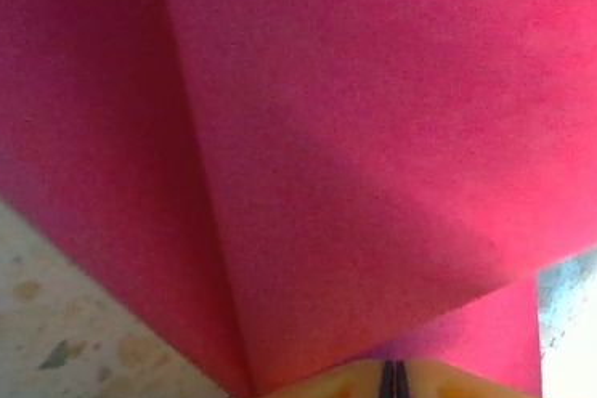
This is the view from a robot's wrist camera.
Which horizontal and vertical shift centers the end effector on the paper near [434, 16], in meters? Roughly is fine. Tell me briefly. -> About 0.00m to the right and 0.05m up.
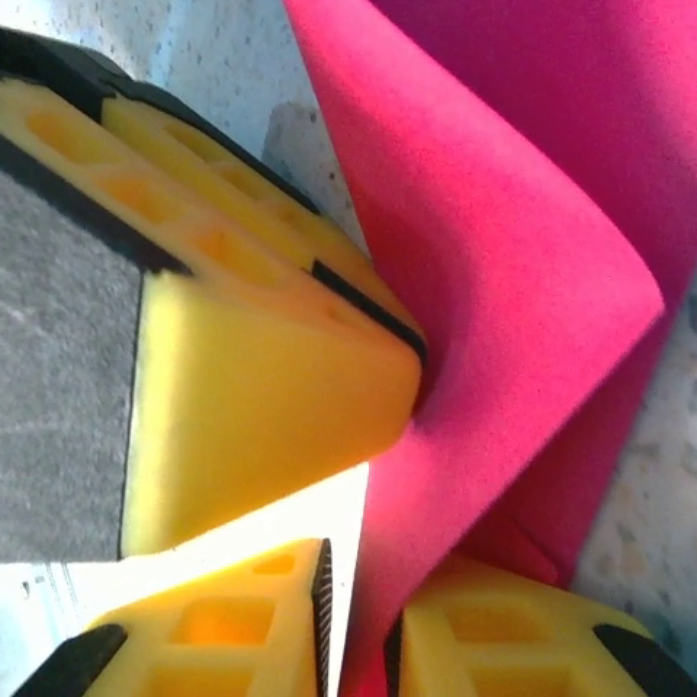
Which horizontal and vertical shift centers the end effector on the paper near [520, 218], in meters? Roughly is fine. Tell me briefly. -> About 0.02m to the right and 0.06m up.
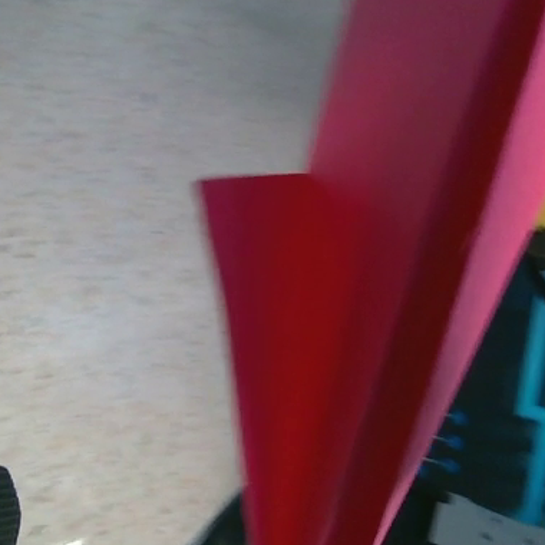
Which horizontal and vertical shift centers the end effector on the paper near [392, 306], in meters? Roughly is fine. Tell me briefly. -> About 0.02m to the right and 0.03m up.
